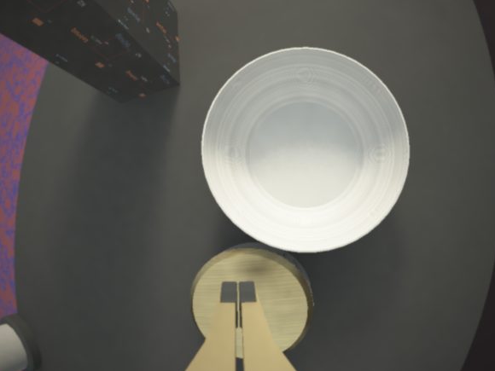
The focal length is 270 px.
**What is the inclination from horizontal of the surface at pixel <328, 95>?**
About 43 degrees

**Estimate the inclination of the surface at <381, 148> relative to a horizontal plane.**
About 51 degrees

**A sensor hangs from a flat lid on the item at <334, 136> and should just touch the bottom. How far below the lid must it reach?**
About 3.7 cm

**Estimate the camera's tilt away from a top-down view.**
About 11 degrees

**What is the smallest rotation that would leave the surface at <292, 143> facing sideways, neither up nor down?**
About 90 degrees

